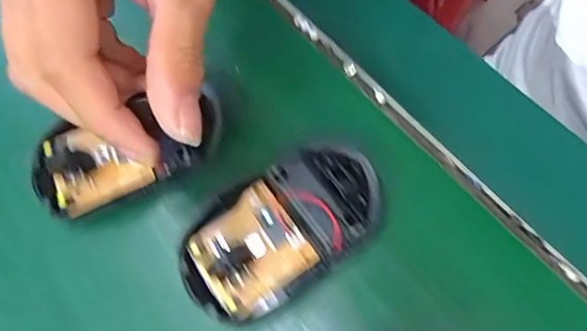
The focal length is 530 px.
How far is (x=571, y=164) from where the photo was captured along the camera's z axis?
260 mm

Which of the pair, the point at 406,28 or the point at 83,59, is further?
the point at 406,28

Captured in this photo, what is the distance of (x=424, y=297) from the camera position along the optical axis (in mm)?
240

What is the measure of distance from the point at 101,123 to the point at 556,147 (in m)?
0.217

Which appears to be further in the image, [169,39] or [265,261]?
[265,261]

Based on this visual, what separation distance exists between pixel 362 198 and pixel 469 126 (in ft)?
0.274

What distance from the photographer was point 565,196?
260 mm

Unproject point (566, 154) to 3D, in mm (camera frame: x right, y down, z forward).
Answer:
(141, -6, 262)

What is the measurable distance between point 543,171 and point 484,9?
106.4cm

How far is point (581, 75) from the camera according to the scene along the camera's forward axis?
33.1 centimetres

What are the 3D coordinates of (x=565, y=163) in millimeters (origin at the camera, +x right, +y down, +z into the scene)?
(140, -1, 262)

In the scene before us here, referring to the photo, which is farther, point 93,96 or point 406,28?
point 406,28

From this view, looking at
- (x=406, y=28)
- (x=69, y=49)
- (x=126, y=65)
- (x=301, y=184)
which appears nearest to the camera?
(x=69, y=49)

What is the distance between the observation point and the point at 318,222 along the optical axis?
240 mm

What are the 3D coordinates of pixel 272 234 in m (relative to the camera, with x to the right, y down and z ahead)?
(-0.009, 0.032, 0.246)

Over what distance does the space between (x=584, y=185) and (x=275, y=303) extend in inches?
6.47

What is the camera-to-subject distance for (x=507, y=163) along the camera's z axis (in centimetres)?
27.3

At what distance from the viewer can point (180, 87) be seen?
191 millimetres

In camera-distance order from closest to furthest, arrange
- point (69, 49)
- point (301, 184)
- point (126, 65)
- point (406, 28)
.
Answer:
point (69, 49) → point (126, 65) → point (301, 184) → point (406, 28)

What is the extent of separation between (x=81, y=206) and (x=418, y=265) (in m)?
0.165

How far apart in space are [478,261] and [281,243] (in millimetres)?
92

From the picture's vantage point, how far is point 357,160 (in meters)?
0.251

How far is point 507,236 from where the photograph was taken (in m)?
0.242
